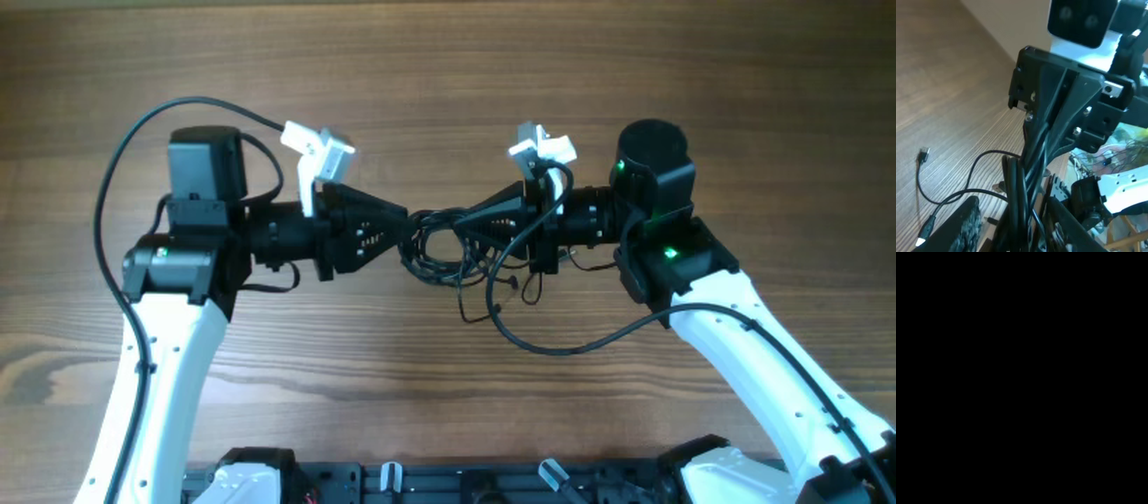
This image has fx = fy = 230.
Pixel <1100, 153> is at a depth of 108.4 inches.
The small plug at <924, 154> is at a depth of 16.2 inches.
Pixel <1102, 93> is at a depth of 7.7 inches.
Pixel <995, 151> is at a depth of 21.9 inches.
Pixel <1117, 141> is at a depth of 103.7 inches.
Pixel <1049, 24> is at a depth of 6.6 inches.
